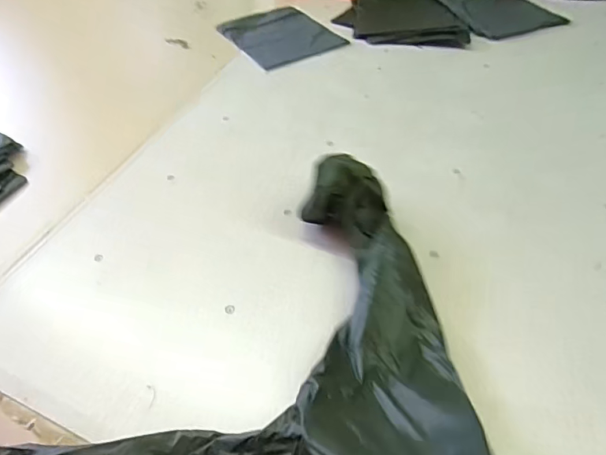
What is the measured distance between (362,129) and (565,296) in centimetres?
48.4

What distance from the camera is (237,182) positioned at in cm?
85.4

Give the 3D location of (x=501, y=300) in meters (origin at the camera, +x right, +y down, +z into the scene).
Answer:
(0.287, 0.108, 0.704)

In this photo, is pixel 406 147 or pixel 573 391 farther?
pixel 406 147

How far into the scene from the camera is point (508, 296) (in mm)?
708

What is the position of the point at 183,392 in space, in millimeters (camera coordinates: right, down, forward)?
(-153, 209, 559)

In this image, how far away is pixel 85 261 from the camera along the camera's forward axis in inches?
27.56

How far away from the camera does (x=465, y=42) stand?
1224 millimetres

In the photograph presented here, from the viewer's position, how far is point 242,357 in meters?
0.600

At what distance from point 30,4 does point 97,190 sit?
156.9 centimetres

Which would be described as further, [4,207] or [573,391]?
[4,207]

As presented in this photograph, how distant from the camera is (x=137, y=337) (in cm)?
61.3

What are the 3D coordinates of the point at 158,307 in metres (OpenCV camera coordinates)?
(-0.215, 0.119, 0.649)

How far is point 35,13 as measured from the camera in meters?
1.855

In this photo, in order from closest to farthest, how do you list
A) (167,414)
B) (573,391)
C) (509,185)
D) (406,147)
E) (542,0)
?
1. (167,414)
2. (573,391)
3. (509,185)
4. (406,147)
5. (542,0)

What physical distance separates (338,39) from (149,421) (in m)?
1.065

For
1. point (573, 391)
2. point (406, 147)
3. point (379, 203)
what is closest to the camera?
point (573, 391)

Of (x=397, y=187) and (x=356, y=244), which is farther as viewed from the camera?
(x=397, y=187)

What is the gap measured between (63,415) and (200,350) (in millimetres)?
186

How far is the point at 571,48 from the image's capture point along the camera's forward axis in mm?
1247

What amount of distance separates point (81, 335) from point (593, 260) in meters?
0.770

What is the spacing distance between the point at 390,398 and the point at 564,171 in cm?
58.6

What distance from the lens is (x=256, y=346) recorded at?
24.18 inches
